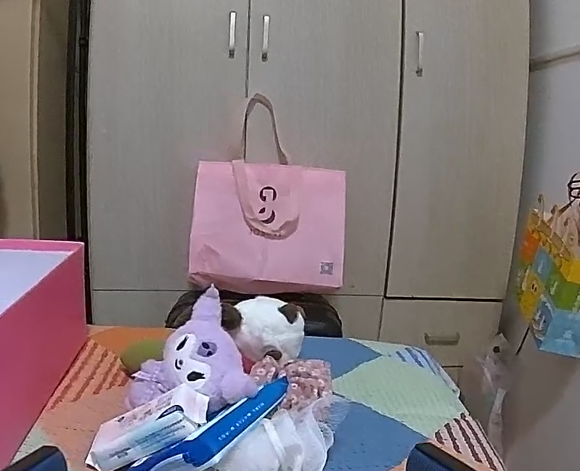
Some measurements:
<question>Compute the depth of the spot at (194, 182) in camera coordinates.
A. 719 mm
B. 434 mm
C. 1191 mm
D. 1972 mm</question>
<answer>C.</answer>
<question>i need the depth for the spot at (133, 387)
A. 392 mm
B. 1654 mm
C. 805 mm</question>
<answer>A.</answer>
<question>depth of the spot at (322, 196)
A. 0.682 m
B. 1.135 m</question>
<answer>B.</answer>
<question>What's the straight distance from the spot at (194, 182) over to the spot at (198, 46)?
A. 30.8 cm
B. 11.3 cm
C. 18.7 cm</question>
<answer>A.</answer>
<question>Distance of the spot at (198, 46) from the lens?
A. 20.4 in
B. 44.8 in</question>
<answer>B.</answer>
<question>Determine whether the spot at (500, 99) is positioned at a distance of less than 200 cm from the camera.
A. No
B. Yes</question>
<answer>B.</answer>
